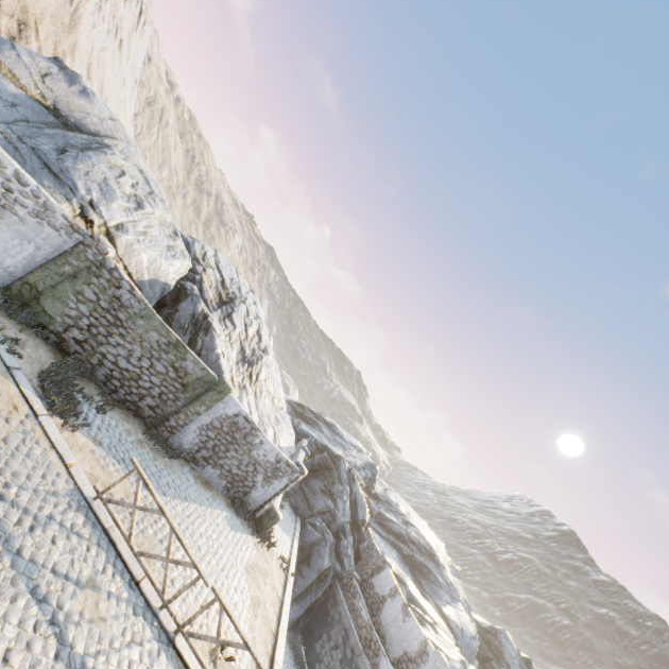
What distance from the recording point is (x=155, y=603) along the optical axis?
7.64 metres

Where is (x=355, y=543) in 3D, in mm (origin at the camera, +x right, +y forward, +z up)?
(1401, 24013, -14677)

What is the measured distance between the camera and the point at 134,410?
1225 cm

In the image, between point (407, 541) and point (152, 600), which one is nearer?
point (152, 600)

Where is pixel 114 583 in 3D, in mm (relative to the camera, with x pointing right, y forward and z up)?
(-4624, 7099, -5206)

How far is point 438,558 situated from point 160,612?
32.0 m

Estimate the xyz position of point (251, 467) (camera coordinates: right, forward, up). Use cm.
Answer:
(-369, 1489, -584)

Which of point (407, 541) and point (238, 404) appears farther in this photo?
point (407, 541)

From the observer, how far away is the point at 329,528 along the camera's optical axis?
22658 millimetres

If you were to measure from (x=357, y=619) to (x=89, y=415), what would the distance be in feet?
60.1

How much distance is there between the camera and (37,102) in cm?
1174

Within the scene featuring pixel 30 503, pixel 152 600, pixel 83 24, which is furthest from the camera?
pixel 83 24

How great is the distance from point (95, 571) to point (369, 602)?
18.9 metres

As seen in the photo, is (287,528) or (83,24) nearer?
(287,528)

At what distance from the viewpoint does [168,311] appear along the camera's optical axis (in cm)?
1449

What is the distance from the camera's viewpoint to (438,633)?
22464 millimetres

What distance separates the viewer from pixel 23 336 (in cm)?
967

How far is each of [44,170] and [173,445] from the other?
10.1m

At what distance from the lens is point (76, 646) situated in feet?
18.7

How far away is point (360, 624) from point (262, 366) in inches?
618

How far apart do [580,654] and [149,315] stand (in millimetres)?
113392

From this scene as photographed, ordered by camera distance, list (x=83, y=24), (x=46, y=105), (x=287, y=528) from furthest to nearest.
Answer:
(x=83, y=24) → (x=287, y=528) → (x=46, y=105)

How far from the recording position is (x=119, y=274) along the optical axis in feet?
35.5
